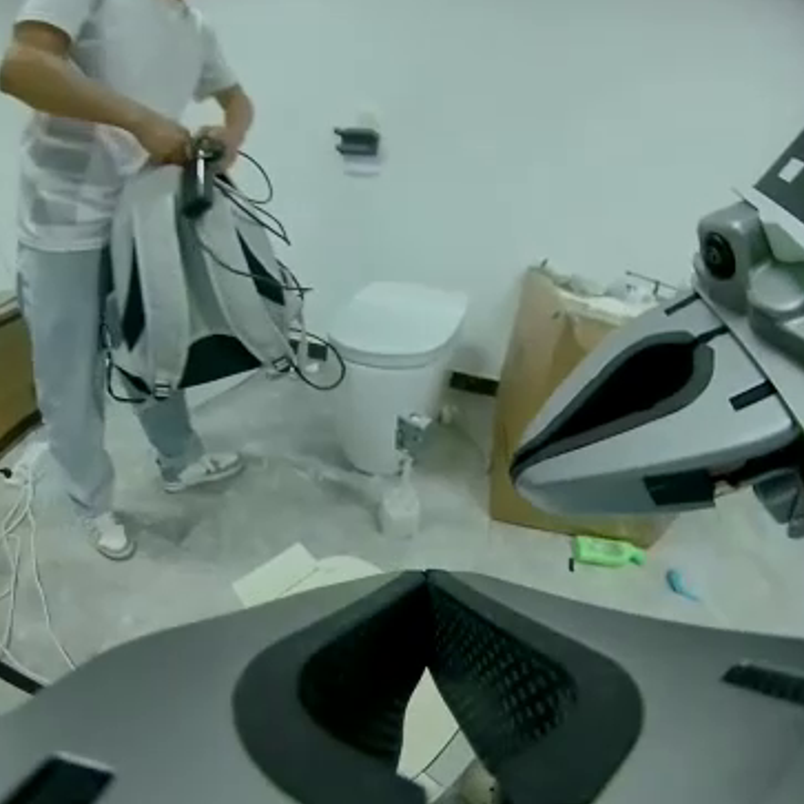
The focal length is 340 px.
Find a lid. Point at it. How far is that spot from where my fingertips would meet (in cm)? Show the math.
Where the fingertips would meet: pixel (448, 562), depth: about 11.0 cm
Lid: pixel (388, 322), depth: about 101.7 cm
Ahead = object depth - fingertip depth = 101.7 - 11.0 = 90.7 cm
Right of the fingertips: about -12.0 cm
Down from the fingertips: about -31.9 cm
Total distance = sqrt(ahead^2 + right^2 + down^2) = sqrt(90.7^2 + (-12.0)^2 + (-31.9)^2) = 96.9 cm
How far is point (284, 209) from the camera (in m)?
1.495
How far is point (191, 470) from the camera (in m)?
0.930
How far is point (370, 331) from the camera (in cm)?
94.3
